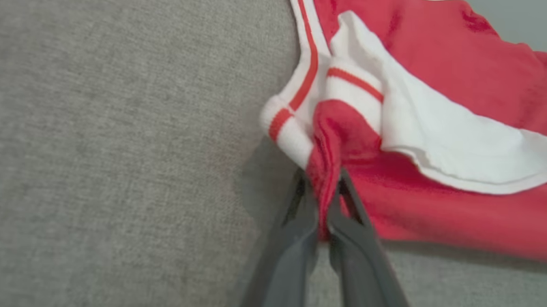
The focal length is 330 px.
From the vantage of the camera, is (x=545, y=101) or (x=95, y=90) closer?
(x=95, y=90)

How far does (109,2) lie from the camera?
14.4 centimetres

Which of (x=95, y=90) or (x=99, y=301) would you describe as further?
(x=95, y=90)

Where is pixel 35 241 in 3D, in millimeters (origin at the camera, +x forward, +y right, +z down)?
(100, -64, 24)

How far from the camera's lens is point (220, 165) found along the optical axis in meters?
0.13

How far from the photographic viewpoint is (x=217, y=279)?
0.11 meters

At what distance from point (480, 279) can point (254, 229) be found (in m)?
0.12

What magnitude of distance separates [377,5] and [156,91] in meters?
0.16

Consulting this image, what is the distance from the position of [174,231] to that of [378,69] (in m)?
0.09

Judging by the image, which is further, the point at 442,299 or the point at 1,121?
the point at 442,299

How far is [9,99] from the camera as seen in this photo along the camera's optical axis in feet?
0.37

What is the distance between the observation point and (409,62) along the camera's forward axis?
192 millimetres

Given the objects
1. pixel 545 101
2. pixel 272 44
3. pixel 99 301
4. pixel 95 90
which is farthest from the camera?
pixel 545 101

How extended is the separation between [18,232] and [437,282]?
152 millimetres

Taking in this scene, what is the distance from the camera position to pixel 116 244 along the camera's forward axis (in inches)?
4.18

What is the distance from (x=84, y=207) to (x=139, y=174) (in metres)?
0.02

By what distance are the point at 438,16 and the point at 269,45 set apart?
15.6 cm

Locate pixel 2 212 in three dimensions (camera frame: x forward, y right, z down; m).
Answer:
(0.101, -0.073, 0.016)

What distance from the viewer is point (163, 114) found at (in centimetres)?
12.9

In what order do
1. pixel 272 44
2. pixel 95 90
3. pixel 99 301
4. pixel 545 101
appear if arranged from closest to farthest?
pixel 99 301 → pixel 95 90 → pixel 272 44 → pixel 545 101

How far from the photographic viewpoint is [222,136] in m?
0.13

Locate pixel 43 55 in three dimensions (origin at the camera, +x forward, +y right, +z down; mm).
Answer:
(124, -77, -33)

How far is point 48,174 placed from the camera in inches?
4.27
